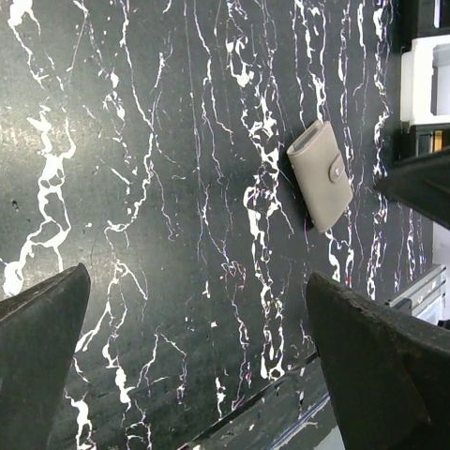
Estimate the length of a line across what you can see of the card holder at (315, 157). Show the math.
True size ≈ 10.9 cm
Opposite edges: (306, 131), (337, 219)
Size in the image = sqrt((337 - 306)^2 + (219 - 131)^2) = 93 px
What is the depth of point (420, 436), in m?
0.072
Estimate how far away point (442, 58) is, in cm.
58.9
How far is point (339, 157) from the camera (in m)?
0.417
